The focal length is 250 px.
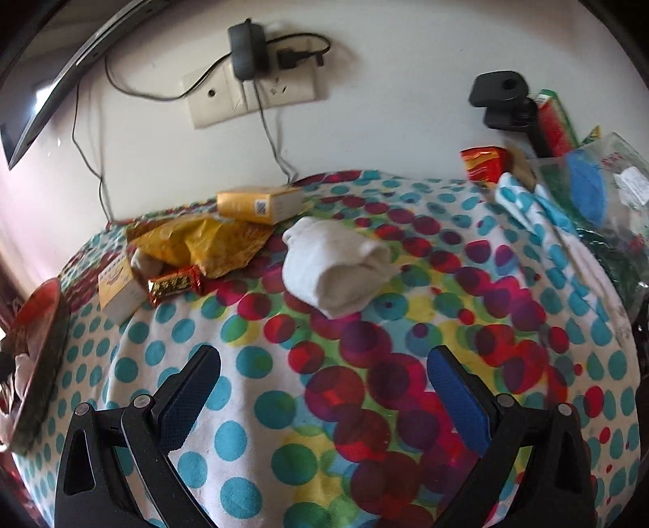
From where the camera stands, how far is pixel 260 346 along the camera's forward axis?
159 mm

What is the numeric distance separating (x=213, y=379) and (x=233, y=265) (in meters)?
0.119

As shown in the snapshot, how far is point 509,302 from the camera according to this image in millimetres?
140

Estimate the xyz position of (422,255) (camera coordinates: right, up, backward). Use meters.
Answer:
(0.083, 0.017, -0.198)

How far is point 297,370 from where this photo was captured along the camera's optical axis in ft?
0.472

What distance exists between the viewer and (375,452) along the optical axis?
0.103m

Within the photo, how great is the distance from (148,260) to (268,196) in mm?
140

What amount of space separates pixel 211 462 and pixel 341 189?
0.304m

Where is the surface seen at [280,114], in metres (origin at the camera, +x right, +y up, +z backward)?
(-0.054, 0.200, -0.262)

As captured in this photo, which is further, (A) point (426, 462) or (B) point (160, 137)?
(B) point (160, 137)

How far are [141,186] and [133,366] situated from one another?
332mm

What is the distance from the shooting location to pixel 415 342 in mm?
145

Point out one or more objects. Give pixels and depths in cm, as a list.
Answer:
- white cloth (337, 268): 13.9 cm

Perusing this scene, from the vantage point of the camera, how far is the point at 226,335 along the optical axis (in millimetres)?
169

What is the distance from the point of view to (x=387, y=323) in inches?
6.24

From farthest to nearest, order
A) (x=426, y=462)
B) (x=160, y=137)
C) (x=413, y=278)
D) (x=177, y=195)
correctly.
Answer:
1. (x=177, y=195)
2. (x=160, y=137)
3. (x=413, y=278)
4. (x=426, y=462)

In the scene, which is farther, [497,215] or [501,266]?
[497,215]

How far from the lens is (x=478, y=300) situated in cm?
15.7
